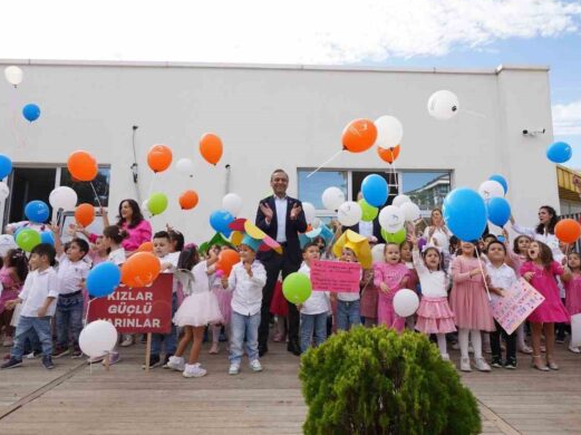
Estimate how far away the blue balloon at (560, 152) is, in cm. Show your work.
Edges: (546, 152), (572, 152)
True size ≈ 33.9 cm
Size in pixels = 572 - 546 = 26 px
Focal length ≈ 450 px
Depth = focal length * true size / size in pixels = 450 * 33.9 / 26 = 586.7 cm
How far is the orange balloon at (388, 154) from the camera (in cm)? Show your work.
Edges: (376, 151), (400, 151)
True size ≈ 33.5 cm
Size in pixels = 400 - 376 = 24 px
Depth = focal length * true size / size in pixels = 450 * 33.5 / 24 = 628.1 cm
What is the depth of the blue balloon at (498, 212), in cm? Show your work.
Edges: (498, 196), (498, 227)
True size ≈ 33.6 cm
Size in pixels = 227 - 196 = 31 px
Depth = focal length * true size / size in pixels = 450 * 33.6 / 31 = 487.7 cm
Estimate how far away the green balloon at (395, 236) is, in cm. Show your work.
Edges: (382, 238), (406, 236)
True size ≈ 31.2 cm
Size in pixels = sqrt((406 - 382)^2 + (238 - 236)^2) = 24 px
Depth = focal length * true size / size in pixels = 450 * 31.2 / 24 = 585.0 cm
